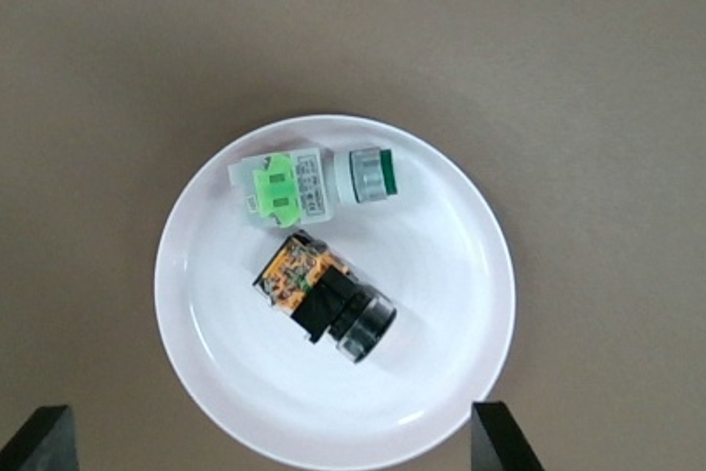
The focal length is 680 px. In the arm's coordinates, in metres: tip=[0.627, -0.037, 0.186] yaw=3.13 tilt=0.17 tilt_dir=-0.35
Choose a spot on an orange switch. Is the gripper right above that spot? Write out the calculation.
Orange switch: at (322, 301)
Spot straight below the gripper: (351, 265)
Offset right in the picture ≈ -0.013 m
Offset up in the picture ≈ -0.015 m
Picture right, in the arm's axes = (cos(yaw), sin(yaw)) = (cos(3.13), sin(3.13)) = (-1.000, 0.012)
Picture up, in the arm's axes = (-sin(yaw), cos(yaw)) = (-0.012, -1.000)
Move = offset right * picture right + offset up * picture up = -0.013 * (-1.000, 0.012) + (-0.015) * (-0.012, -1.000) = (0.013, 0.015) m
Target = tip + move = (0.627, -0.037) + (0.013, 0.015) = (0.640, -0.022) m
Length of the move = sqrt(0.013^2 + 0.015^2) = 0.01985 m
Lined up (within 0.02 m)? 0.01985 < 0.02, so yes
